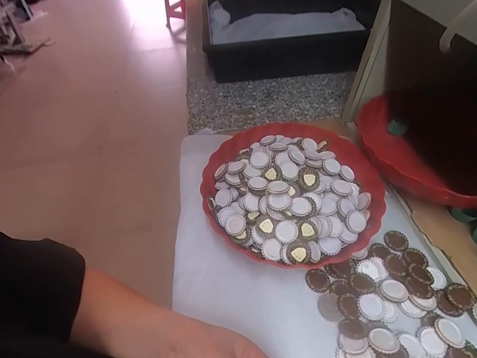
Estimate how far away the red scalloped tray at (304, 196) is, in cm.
36.9
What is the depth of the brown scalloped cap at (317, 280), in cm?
31.4
